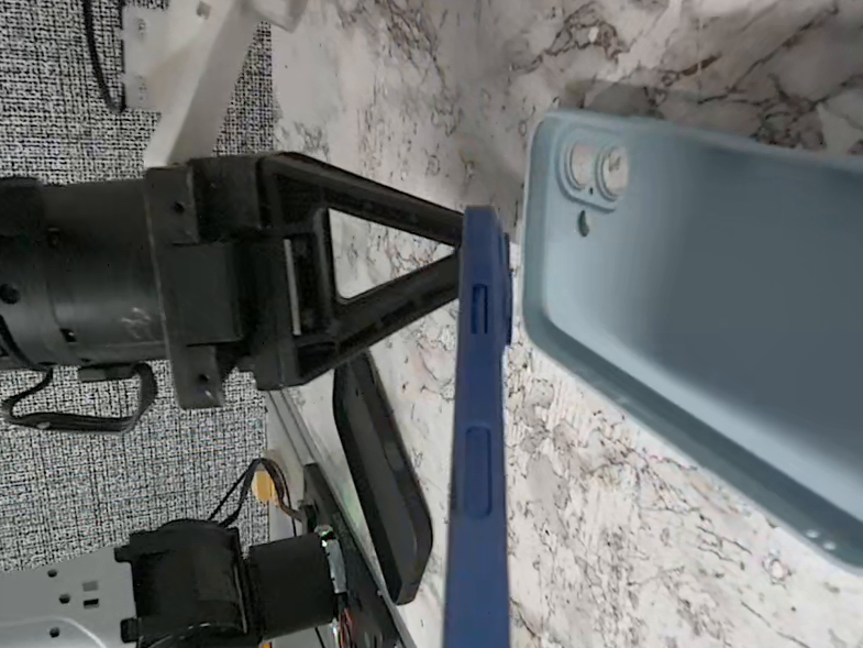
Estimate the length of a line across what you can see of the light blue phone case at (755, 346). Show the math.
True size ≈ 7.5 cm
Edge pixels: (731, 484), (791, 150)
Size in the image = √((791 - 731)² + (484 - 150)²) = 339 px
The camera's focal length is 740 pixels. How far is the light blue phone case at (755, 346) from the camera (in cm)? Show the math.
Distance from the camera = focal length × true size / size in the image = 740 × 7.5 / 339 = 16.4 cm
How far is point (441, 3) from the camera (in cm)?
31.5
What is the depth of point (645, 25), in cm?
20.1
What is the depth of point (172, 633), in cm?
45.7
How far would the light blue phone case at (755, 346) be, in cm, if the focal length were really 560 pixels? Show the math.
Distance from the camera = focal length × true size / size in the image = 560 × 7.5 / 339 = 12.4 cm
